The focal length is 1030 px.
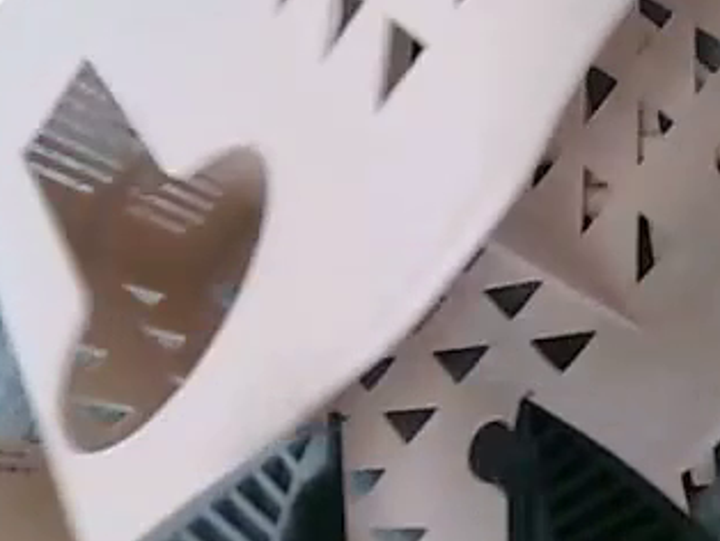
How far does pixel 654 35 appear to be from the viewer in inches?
8.01

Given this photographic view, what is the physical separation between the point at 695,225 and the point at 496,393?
0.050 meters

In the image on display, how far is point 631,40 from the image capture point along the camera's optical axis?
0.678 feet

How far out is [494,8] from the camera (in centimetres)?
12.2

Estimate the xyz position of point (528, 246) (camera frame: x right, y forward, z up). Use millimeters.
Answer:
(35, 210, 5)

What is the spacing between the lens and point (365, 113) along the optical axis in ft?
0.446

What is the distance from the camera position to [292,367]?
13.6cm

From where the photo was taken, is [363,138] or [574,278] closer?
[363,138]

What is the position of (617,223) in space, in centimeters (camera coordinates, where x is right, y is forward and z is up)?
(5.0, 19.9, 0.9)

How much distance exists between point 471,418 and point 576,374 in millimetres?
24

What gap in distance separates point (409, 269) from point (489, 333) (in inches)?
3.52

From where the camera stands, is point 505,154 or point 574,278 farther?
point 574,278

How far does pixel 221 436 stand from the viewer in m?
0.145

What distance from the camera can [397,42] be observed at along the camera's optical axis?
137 millimetres

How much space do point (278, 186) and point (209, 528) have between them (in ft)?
0.182

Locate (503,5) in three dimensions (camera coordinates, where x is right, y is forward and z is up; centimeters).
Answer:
(1.7, 12.1, 3.1)

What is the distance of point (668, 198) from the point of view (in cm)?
19.4

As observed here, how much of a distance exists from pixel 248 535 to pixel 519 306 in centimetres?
11.1

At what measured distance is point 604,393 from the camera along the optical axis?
19.0cm

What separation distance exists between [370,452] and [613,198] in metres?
0.072
